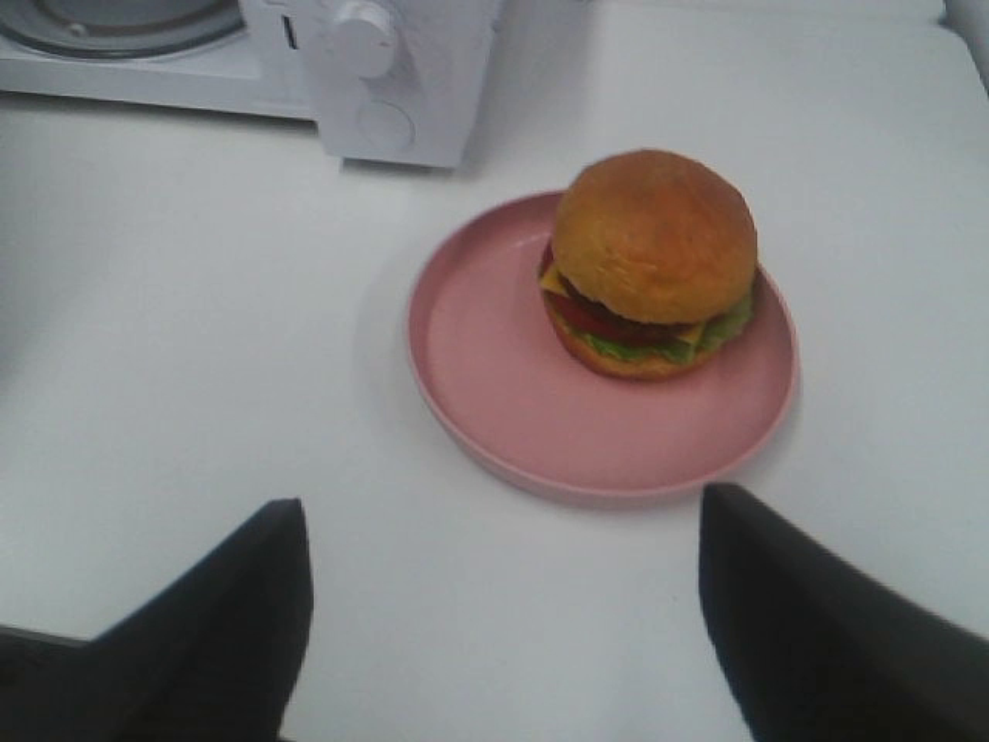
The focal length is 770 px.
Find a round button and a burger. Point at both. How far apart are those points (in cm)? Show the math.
Round button: pixel (365, 34), depth: about 42.0 cm
Burger: pixel (646, 266), depth: about 36.4 cm
Difference across the image: about 19.3 cm
Depth difference = 42.0 - 36.4 = 5.6 cm
Distance = sqrt(difference across the image^2 + depth difference^2) = sqrt(19.3^2 + 5.6^2) = 20.1 cm
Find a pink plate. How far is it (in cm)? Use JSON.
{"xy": [572, 433], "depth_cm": 40.6}
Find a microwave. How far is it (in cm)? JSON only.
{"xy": [387, 73], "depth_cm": 45.7}
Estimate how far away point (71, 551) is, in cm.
37.2
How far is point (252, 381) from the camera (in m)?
0.431
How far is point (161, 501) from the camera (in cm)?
38.8
